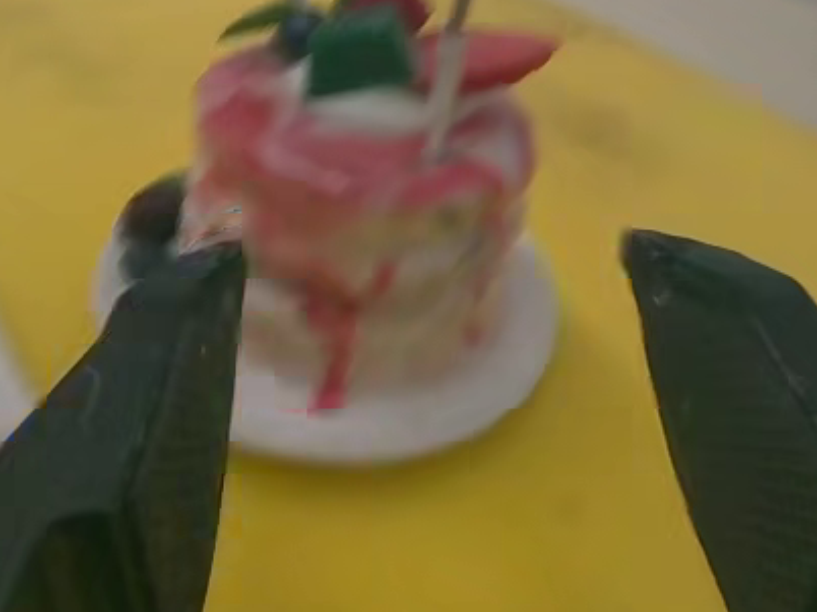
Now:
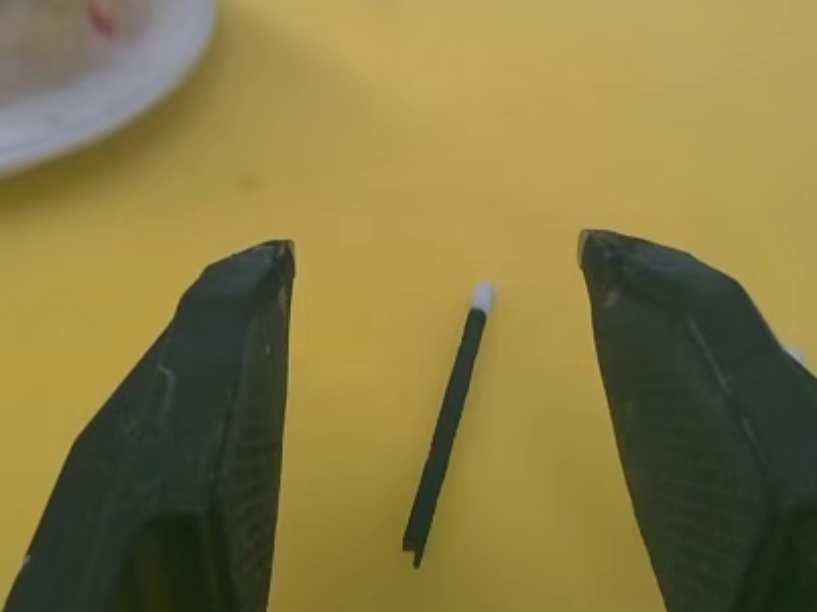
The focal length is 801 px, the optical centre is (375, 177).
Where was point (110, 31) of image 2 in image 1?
[474, 342]
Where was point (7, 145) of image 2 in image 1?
[379, 436]
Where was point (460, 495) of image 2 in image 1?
out of view
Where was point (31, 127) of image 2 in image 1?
[398, 421]
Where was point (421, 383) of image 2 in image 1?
out of view
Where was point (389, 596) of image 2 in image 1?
out of view
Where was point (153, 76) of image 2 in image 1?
[498, 387]
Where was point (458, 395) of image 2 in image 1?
out of view
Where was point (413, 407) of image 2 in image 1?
out of view
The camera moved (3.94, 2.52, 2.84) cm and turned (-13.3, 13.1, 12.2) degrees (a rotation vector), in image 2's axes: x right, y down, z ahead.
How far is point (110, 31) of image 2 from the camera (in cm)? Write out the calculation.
Match in image 1: (474, 342)
Lens distortion: small
Corrected for the turn = (474, 342) rotated by (13.3, -13.1, -12.2) degrees = (303, 149)
Disparity in x = 303 - 110 = 193 px
Pixels from centre = 303 - 375 = -72 px
Depth = (focal length × move right - pixels from centre × move ahead) / disparity = (801 × 3.94 - (-72) × 2.84) / 193 = (3155.94 - (-204.48)) / 193 = 3360.42 / 193 = 17.4 cm
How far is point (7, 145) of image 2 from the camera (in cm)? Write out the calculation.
Match in image 1: (379, 436)
Lens distortion: small
Corrected for the turn = (379, 436) rotated by (13.3, -13.1, -12.2) degrees = (232, 258)
Disparity in x = 232 - 7 = 225 px
Pixels from centre = 232 - 375 = -143 px
Depth = (focal length × move right - pixels from centre × move ahead) / disparity = (801 × 3.94 - (-143) × 2.84) / 225 = (3155.94 - (-406.12)) / 225 = 3562.06 / 225 = 15.8 cm
